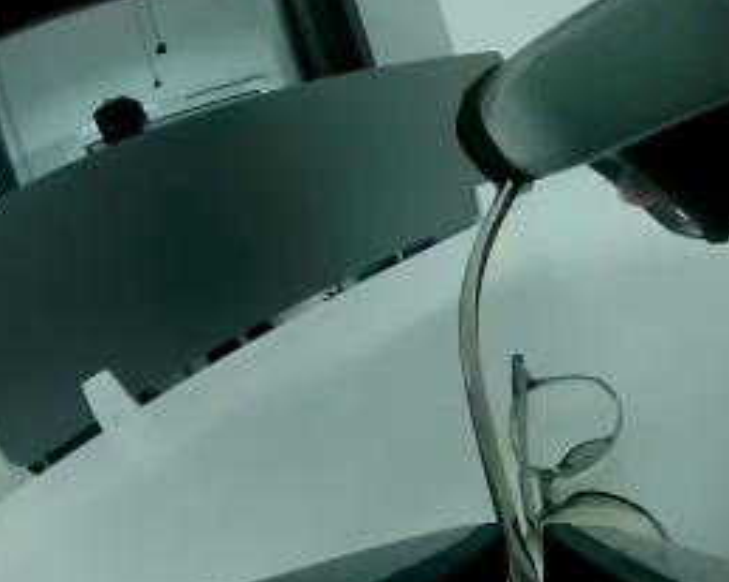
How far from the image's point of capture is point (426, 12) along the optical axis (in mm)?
711

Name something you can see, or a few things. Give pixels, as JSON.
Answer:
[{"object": "glasses", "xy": [578, 425]}]

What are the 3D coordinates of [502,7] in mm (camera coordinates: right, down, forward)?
(231, -572, 737)

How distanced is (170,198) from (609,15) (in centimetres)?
47.9

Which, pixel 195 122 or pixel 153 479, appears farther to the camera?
pixel 195 122

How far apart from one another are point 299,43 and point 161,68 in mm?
333

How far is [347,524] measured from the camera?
0.655 feet

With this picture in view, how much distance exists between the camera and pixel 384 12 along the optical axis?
2.643ft

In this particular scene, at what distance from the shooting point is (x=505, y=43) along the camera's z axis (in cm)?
74.5

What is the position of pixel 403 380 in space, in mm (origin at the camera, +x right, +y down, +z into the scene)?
(26, 65, 306)

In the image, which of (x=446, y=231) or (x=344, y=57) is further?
(x=344, y=57)

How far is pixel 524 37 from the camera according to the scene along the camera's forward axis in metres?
0.767

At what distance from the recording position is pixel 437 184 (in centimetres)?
61.0

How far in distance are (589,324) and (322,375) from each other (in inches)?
8.78

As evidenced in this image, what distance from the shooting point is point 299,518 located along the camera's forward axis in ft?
0.715

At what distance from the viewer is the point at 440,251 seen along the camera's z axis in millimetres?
586

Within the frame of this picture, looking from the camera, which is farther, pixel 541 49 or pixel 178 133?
pixel 178 133

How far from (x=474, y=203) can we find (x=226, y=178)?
13.97 inches
